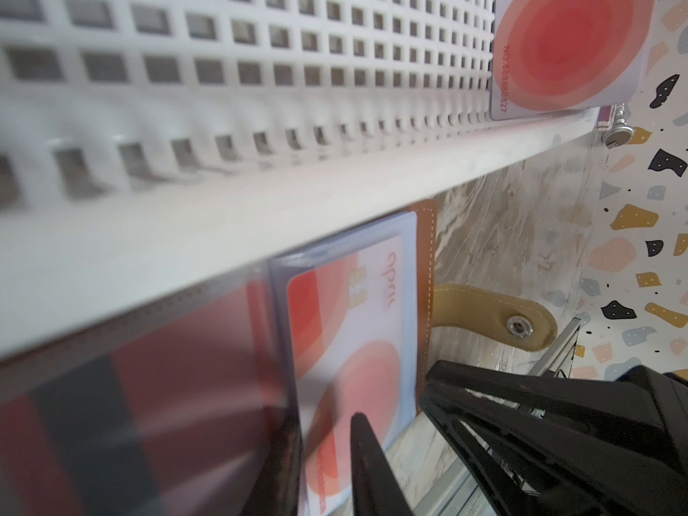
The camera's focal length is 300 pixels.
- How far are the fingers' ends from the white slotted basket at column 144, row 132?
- About 3.5 inches.
